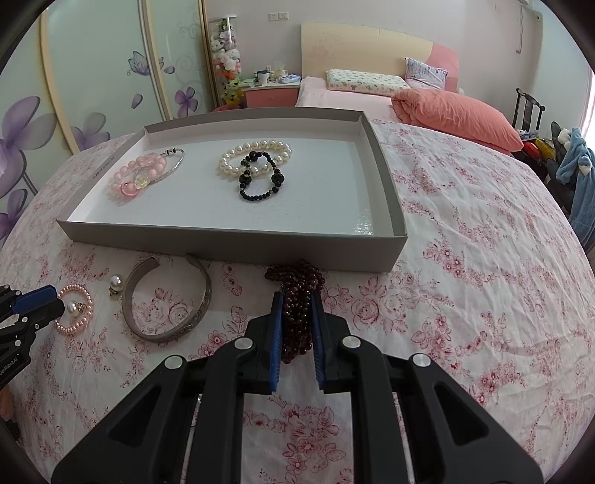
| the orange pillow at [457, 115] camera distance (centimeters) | 75.4 |
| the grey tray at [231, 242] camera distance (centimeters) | 12.6 |
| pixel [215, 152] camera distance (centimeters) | 24.3 |
